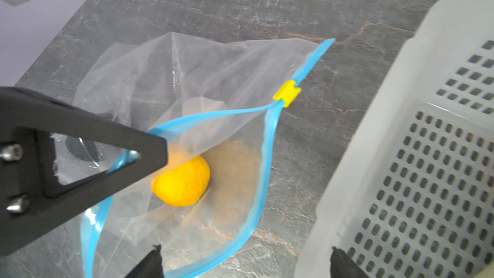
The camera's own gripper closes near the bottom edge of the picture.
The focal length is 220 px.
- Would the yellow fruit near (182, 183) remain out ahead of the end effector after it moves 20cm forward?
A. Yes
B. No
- B
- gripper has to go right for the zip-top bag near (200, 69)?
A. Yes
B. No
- B
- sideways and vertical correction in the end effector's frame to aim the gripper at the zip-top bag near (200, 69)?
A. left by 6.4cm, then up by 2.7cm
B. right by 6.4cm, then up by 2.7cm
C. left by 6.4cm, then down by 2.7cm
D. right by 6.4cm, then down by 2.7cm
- A
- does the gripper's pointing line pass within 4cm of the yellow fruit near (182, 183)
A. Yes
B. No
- B
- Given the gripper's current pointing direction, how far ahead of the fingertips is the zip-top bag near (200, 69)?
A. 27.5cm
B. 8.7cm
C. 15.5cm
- A
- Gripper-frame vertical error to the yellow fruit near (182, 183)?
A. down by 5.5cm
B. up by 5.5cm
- A
